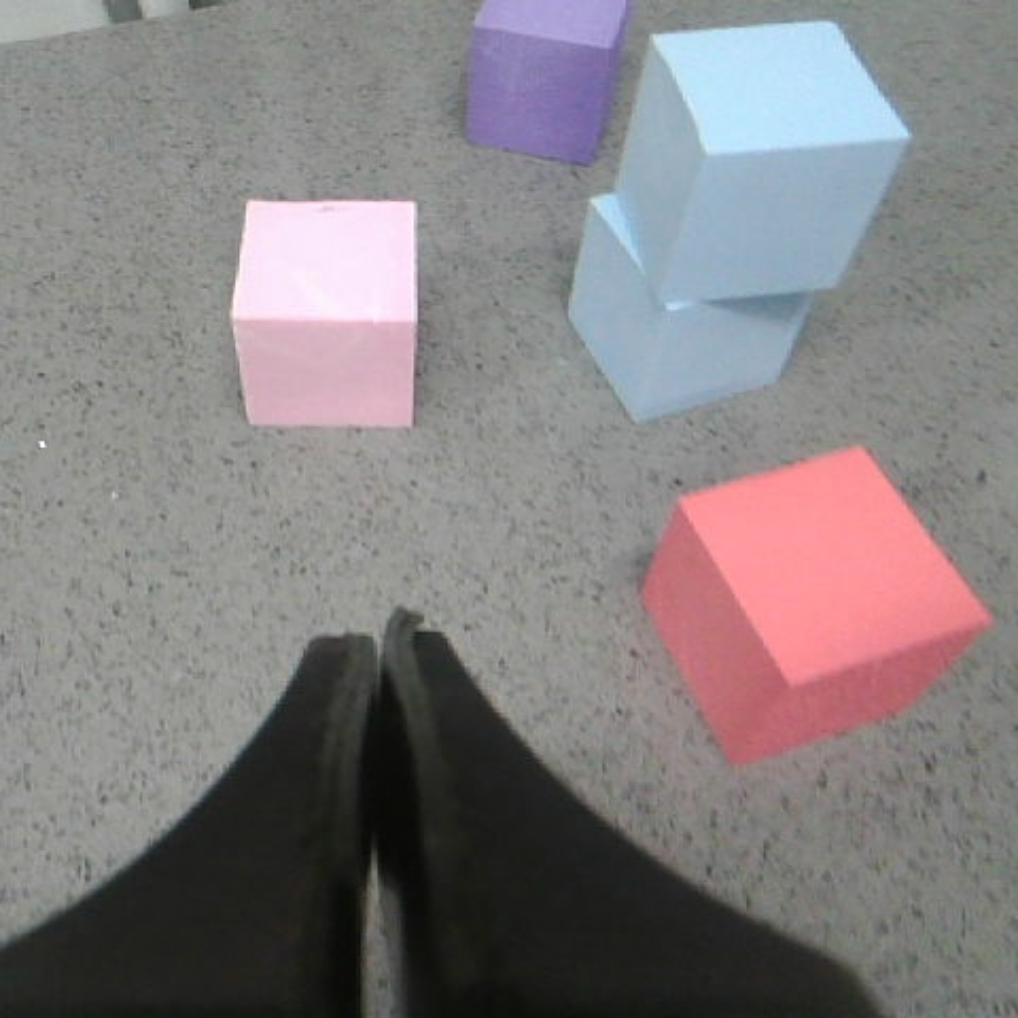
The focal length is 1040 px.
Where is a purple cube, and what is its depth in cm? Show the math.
Position in the image: (546, 58)
Opposite edges: (468, 62), (615, 83)
Span in the image = sqrt((615 - 468)^2 + (83 - 62)^2) = 148 px
Physical span ≈ 6.4 cm
Depth = focal length * physical span / span in the image = 1040 * 6.4 / 148 = 45.0 cm
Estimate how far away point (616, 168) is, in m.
0.479
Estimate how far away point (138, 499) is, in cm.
37.5
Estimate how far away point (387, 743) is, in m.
0.111
